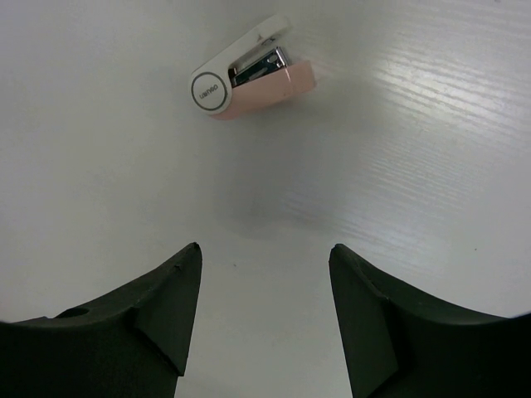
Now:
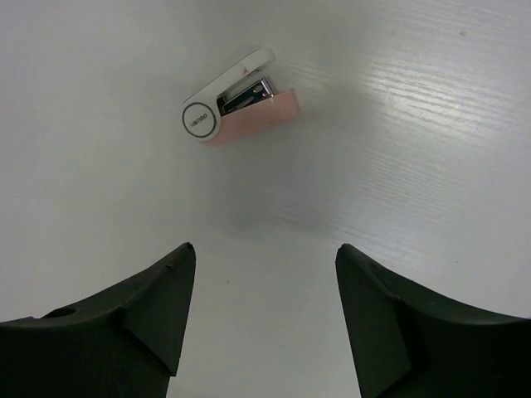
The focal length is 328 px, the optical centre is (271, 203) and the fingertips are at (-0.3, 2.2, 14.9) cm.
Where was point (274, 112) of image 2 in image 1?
[288, 84]
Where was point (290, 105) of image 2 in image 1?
[306, 77]
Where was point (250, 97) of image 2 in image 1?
[263, 68]
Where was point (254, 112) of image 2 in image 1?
[267, 83]
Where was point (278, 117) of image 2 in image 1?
[292, 90]
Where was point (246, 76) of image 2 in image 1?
[260, 45]
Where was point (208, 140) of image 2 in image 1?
[217, 113]
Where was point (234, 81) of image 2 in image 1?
[247, 50]
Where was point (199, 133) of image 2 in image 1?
[209, 106]
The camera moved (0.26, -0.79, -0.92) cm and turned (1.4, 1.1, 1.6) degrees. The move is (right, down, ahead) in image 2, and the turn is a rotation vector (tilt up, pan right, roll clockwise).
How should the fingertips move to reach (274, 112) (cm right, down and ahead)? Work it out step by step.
Same point in image 1: (288, 84)
Lens distortion: small
Corrected for the turn = (288, 84) rotated by (-1.4, -1.1, -1.6) degrees = (278, 93)
Disparity in y = 93 - 112 = -19 px
Pixels from centre = 93 - 203 = -110 px
Depth = (focal length * move down - pixels from centre * move ahead) / disparity = (328 * (-0.79) - (-110) * (-0.92)) / (-19) = (-259.12 - 101.2) / (-19) = -360.32 / (-19) = 19.0 cm
Right of the camera = (x - centre x) * depth / focal length = (274 - 271) * 19.0 / 328 = 0.2 cm
Down from the camera = (y - centre y) * depth / focal length = (112 - 203) * 19.0 / 328 = -5.3 cm
From the fingertips = (right, down, depth) - fingertips = (0.2, -5.3, 19.0) - (-0.3, 2.2, 14.9) = (0.5, -7.5, 4.1) cm
If I closed now, would that point be between the fingertips? no
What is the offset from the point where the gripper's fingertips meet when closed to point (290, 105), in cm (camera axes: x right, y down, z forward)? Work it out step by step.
Same point in image 1: (306, 77)
Lens distortion: small
Corrected for the turn = (306, 77) rotated by (-1.4, -1.1, -1.6) degrees = (296, 85)
Disparity in y = 85 - 105 = -20 px
Pixels from centre = 85 - 203 = -118 px
Depth = (focal length * move down - pixels from centre * move ahead) / disparity = (328 * (-0.79) - (-118) * (-0.92)) / (-20) = (-259.12 - 108.56) / (-20) = -367.68 / (-20) = 18.4 cm
Right of the camera = (x - centre x) * depth / focal length = (290 - 271) * 18.4 / 328 = 1.1 cm
Down from the camera = (y - centre y) * depth / focal length = (105 - 203) * 18.4 / 328 = -5.5 cm
From the fingertips = (right, down, depth) - fingertips = (1.1, -5.5, 18.4) - (-0.3, 2.2, 14.9) = (1.4, -7.7, 3.5) cm
If I closed now, would that point be between the fingertips? no
